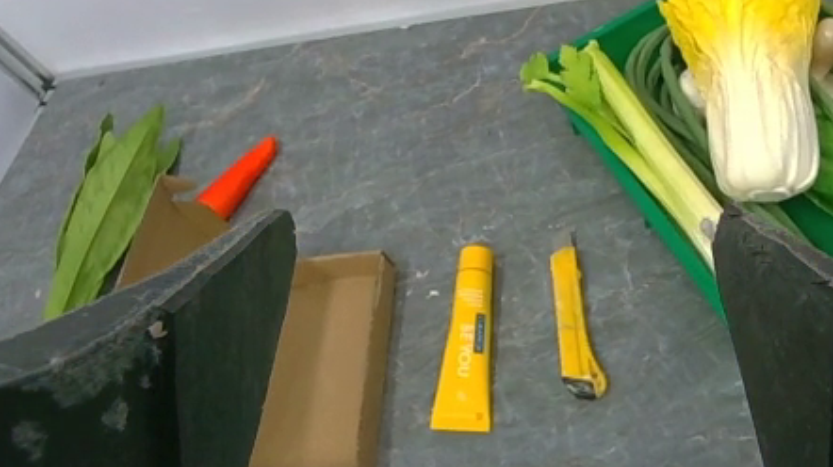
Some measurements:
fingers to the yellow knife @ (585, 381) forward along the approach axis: 13.0cm
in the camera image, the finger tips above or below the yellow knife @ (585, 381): Above
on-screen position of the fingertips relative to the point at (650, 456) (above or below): Above
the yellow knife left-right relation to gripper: Right
